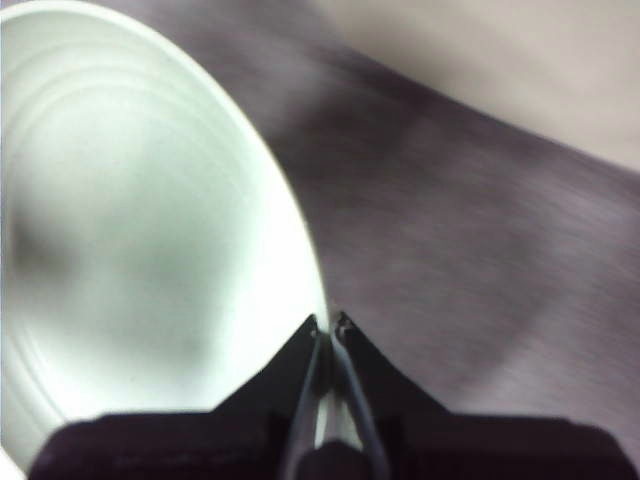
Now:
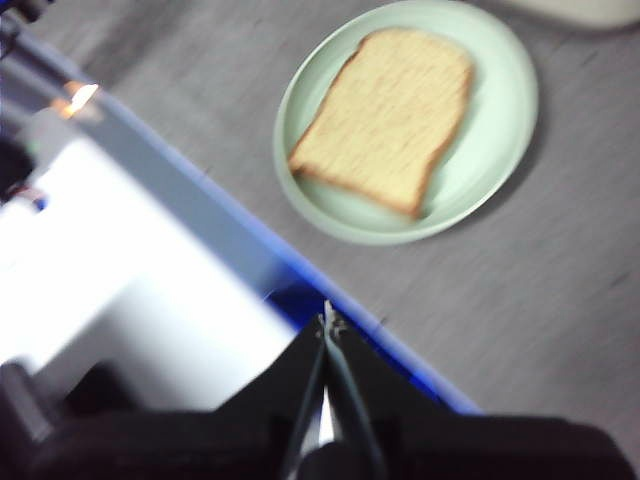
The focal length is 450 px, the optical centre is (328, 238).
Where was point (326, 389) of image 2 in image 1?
on the gripper
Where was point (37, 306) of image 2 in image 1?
out of view
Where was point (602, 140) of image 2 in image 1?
out of view
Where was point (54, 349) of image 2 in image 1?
out of view
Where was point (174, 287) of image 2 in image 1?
out of view
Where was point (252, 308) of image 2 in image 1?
out of view
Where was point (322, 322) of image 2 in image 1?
on the gripper
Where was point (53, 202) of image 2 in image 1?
out of view
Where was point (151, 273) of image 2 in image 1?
out of view
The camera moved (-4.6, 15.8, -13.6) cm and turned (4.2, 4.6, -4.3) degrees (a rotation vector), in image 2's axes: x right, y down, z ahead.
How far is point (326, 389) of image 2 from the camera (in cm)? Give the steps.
Same point in image 1: it moves with the camera, so can't triangulate
Depth by eye ≈ 11.9 cm
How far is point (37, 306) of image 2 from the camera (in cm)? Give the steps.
Same point in image 1: out of view, so can't triangulate
Depth by eye ≈ 44.1 cm
